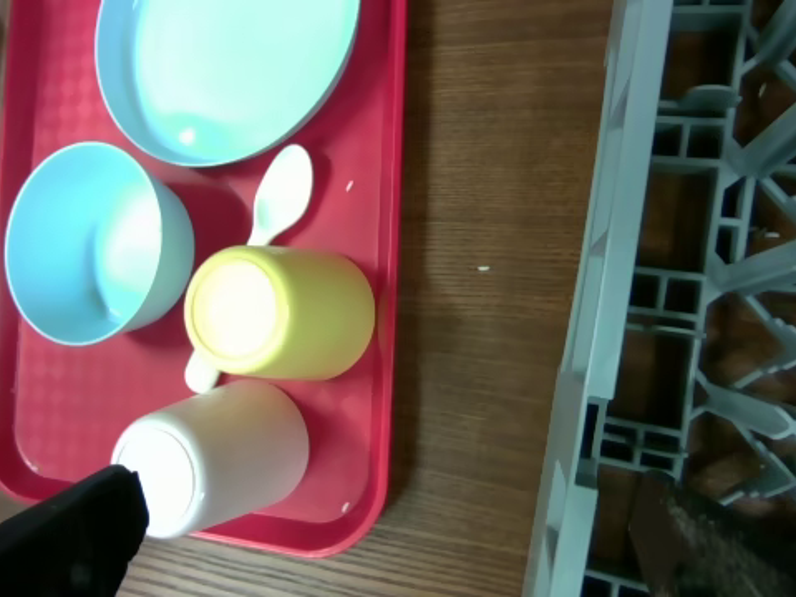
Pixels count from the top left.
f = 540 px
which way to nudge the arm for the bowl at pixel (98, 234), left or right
left

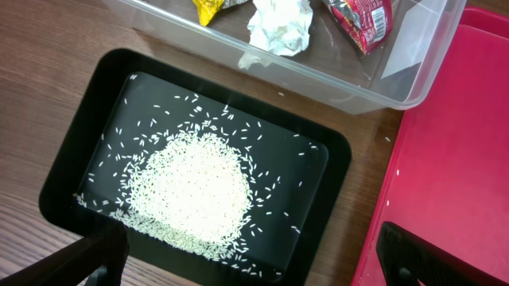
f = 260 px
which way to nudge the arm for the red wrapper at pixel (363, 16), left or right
right

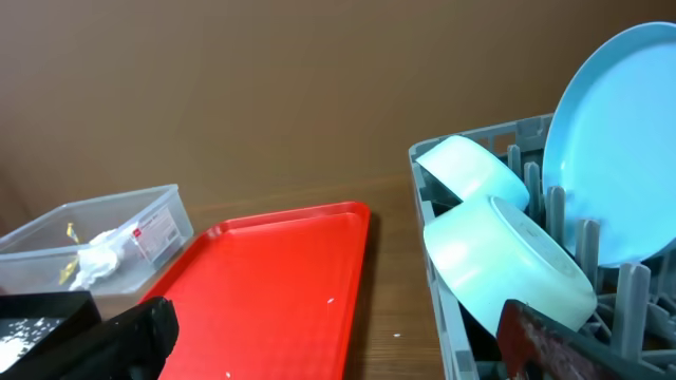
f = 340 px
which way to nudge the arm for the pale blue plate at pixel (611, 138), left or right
right

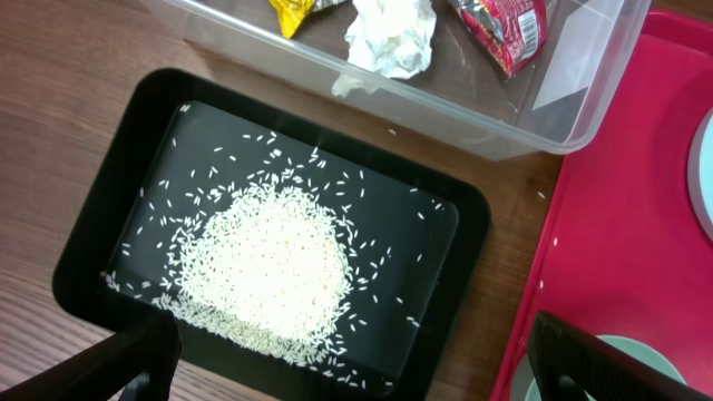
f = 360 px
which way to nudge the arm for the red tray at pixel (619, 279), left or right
right

